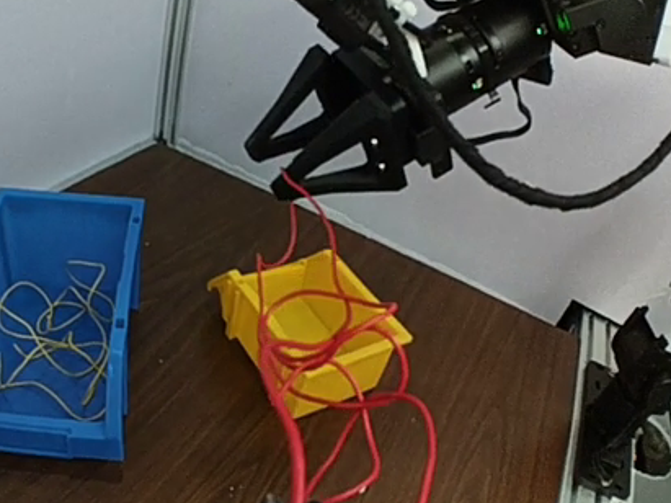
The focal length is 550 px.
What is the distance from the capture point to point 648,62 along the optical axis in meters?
0.299

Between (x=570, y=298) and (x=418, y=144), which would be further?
(x=570, y=298)

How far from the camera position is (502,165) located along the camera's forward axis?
0.704 m

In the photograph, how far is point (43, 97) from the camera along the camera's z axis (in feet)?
2.014

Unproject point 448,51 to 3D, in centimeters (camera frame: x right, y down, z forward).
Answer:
(6.7, -11.5, 30.1)

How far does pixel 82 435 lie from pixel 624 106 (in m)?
0.671

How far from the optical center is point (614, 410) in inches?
20.65

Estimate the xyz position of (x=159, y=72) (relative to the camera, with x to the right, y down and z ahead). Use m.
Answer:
(-0.280, -0.287, 0.818)

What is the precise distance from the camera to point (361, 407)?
0.516m

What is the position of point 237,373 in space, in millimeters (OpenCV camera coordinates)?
(-93, 117, 514)

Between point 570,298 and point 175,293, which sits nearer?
point 175,293

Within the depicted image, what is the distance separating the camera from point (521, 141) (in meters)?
0.678

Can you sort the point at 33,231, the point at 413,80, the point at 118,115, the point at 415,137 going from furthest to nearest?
the point at 118,115 → the point at 33,231 → the point at 415,137 → the point at 413,80

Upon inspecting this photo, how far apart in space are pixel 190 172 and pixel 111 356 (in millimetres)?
481

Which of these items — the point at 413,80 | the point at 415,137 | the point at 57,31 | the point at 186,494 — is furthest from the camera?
the point at 57,31

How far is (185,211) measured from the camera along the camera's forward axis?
0.709 m

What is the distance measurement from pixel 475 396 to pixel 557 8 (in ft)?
1.338

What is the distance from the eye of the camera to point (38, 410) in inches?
16.24

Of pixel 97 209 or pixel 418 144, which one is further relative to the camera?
pixel 97 209

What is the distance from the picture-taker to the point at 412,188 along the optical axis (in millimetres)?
775

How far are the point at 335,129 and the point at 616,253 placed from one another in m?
0.558

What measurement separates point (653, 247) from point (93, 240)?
27.25 inches

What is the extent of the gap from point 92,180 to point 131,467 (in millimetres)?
450
